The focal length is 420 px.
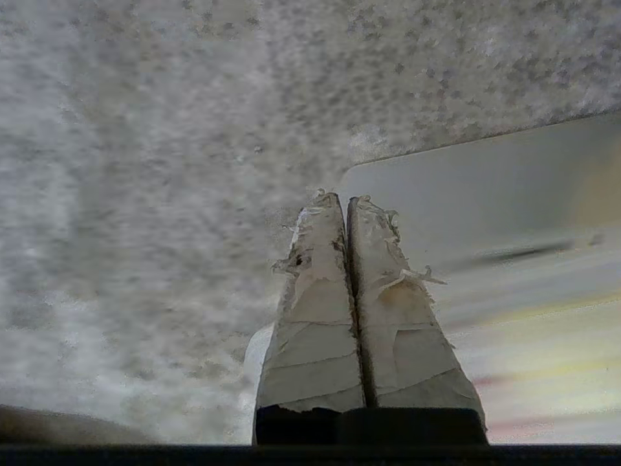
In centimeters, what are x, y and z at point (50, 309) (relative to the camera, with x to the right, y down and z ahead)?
(-18.7, 5.5, 29.5)

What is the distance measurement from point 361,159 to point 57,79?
0.149 m

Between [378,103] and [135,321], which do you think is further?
[135,321]

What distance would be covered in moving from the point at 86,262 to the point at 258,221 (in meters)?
0.122

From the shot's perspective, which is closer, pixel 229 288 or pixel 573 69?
pixel 573 69

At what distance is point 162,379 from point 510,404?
267 millimetres

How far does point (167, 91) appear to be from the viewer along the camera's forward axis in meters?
0.191

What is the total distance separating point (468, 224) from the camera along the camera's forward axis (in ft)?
0.705

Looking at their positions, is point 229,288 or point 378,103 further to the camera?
point 229,288

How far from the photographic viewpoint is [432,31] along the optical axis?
0.544 ft

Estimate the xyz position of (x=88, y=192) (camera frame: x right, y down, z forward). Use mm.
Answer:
(-124, -23, 230)

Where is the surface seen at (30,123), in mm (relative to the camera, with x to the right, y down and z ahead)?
(-142, -56, 208)

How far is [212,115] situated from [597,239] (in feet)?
0.664

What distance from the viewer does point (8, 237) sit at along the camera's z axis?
0.844ft

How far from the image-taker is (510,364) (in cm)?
27.3

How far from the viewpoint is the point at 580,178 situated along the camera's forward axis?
0.638ft

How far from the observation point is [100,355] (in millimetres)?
324

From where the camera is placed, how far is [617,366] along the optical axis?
26.3 centimetres

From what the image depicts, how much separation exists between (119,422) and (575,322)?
1.277ft

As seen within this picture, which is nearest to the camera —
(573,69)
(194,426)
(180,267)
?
(573,69)

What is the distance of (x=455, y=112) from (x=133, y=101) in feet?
0.489

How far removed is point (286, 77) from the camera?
0.183 metres

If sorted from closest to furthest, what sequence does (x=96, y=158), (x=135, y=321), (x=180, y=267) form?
(x=96, y=158)
(x=180, y=267)
(x=135, y=321)
